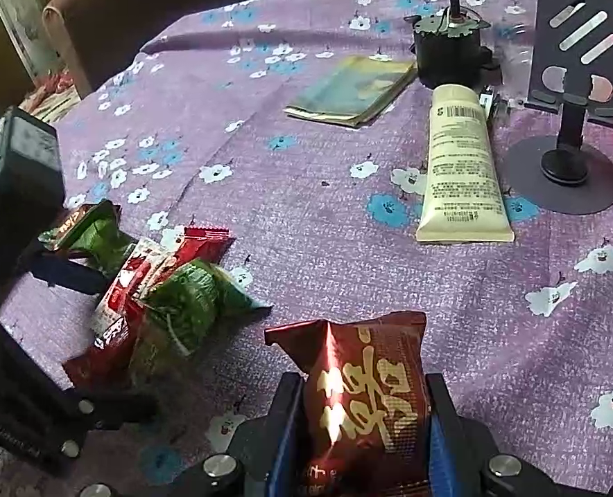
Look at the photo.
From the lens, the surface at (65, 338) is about 258 mm away.
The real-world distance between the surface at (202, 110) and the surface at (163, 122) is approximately 47 mm.
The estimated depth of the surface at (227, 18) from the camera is 541 mm.
